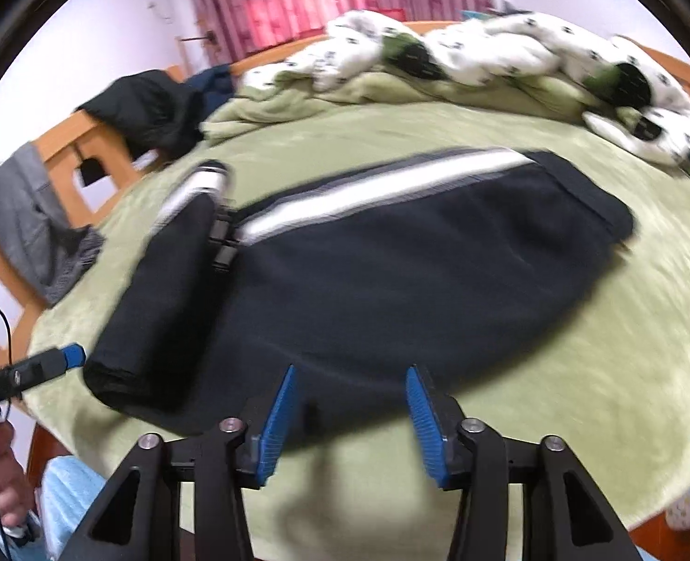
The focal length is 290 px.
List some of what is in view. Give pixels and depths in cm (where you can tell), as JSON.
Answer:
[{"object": "green blanket", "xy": [578, 353], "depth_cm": 14.3}, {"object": "crumpled white patterned duvet", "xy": [485, 56]}, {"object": "grey garment", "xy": [22, 213]}, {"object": "pink curtain", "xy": [323, 4]}, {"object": "pants", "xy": [393, 269], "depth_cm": 21.6}]

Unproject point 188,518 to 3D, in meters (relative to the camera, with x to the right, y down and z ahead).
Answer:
(-0.108, 0.157, 0.120)

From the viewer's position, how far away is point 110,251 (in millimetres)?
468

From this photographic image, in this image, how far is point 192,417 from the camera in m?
0.16

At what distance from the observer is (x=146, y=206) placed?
583mm

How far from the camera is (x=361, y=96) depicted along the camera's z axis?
25.81 inches

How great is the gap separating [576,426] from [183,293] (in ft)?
0.92

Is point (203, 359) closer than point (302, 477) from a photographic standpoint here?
No

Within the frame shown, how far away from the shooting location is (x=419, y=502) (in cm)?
11.5

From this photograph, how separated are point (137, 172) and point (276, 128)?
0.55m

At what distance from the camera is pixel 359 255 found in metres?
0.23

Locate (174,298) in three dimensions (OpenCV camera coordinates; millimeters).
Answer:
(-124, 11, 182)

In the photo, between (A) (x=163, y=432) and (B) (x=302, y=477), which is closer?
(B) (x=302, y=477)

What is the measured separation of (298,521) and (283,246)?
21.9 cm

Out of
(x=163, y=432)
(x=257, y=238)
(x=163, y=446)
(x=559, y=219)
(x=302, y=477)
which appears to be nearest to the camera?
(x=163, y=446)

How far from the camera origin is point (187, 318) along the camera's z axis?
0.19m

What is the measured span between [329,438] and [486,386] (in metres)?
0.10

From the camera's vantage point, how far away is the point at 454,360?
16.0cm
